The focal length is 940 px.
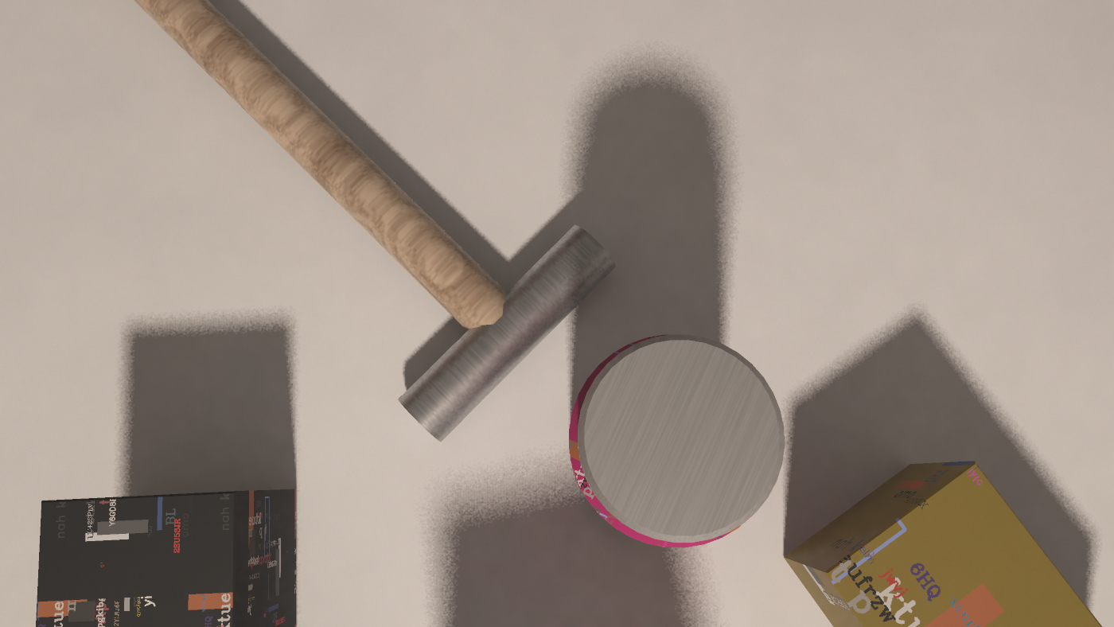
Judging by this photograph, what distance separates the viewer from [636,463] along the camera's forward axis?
282 mm

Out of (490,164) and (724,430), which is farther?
(490,164)

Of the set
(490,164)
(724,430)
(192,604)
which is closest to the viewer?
(724,430)

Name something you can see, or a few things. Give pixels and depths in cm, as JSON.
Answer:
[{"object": "hammer", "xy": [398, 225], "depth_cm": 41.6}]

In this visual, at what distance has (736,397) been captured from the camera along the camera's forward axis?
11.21 inches

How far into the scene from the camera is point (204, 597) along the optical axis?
33.9 centimetres

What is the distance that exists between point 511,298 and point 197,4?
203 millimetres

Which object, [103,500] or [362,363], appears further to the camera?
[362,363]

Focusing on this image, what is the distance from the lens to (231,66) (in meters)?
0.430

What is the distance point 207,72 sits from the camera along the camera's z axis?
1.447 ft

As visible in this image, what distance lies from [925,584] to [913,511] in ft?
0.086

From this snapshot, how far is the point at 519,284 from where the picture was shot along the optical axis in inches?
16.29

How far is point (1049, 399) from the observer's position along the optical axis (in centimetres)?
42.3

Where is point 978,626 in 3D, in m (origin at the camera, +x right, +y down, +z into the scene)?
(0.153, 0.113, 0.340)

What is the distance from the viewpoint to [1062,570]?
0.410 m

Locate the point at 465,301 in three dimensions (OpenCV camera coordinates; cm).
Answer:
(-4.0, -0.5, 41.0)

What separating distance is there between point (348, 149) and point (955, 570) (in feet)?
0.996

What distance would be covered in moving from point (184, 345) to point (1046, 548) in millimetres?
397
